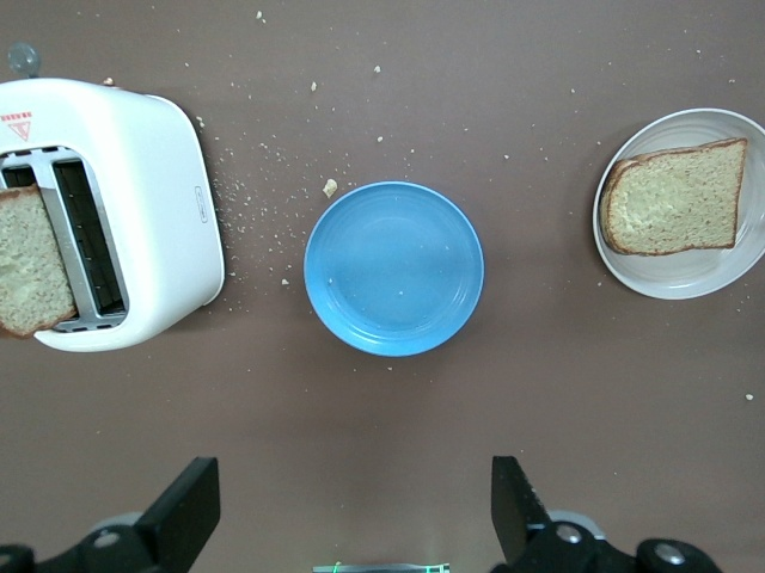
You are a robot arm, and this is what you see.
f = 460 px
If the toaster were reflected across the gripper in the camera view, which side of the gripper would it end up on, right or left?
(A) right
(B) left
A
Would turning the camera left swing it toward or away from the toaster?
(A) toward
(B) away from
A
